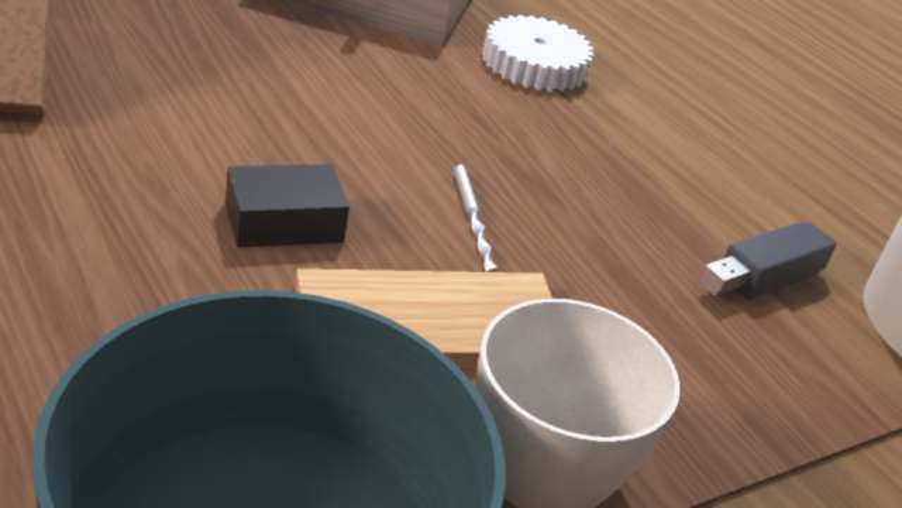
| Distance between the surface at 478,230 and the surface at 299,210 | 5.8 cm |
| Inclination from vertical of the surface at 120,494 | 90 deg |
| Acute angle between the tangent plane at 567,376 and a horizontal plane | 76 deg |
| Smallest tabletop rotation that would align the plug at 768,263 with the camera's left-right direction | 34 deg |
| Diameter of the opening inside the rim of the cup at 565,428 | 4.5 cm |
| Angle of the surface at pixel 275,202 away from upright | 89 deg |
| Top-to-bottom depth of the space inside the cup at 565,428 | 3.3 cm |
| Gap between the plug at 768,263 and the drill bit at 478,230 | 6.4 cm |
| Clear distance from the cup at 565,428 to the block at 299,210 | 7.6 cm |
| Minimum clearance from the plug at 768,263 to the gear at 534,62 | 11.0 cm |
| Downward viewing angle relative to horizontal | 37 deg |
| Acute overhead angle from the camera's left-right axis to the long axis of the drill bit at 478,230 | 80 deg |
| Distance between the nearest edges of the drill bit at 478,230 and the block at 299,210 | 4.1 cm |
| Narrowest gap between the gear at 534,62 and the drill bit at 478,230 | 7.2 cm |
